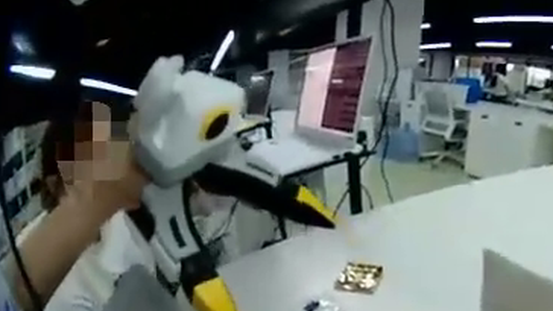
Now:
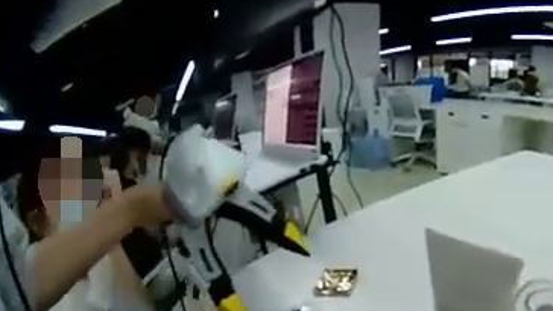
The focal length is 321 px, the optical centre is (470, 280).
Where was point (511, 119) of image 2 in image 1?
[544, 129]
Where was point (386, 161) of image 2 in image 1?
[415, 156]
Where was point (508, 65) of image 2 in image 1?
[545, 75]
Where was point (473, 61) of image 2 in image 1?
[510, 66]
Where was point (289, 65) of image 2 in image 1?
[332, 49]
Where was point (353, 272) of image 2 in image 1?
[378, 269]
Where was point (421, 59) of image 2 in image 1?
[459, 59]
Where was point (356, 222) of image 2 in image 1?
[383, 216]
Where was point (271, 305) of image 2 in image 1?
[288, 294]
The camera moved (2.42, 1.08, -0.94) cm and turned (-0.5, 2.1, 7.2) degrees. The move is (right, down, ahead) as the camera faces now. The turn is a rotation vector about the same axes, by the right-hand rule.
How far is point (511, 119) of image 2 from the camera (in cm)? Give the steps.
Same point in image 1: (544, 129)
Lens distortion: too large to triangulate
Estimated depth ≈ 256.1 cm
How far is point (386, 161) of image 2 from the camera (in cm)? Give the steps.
Same point in image 1: (415, 156)
Lens distortion: too large to triangulate
Estimated depth ≈ 334.3 cm
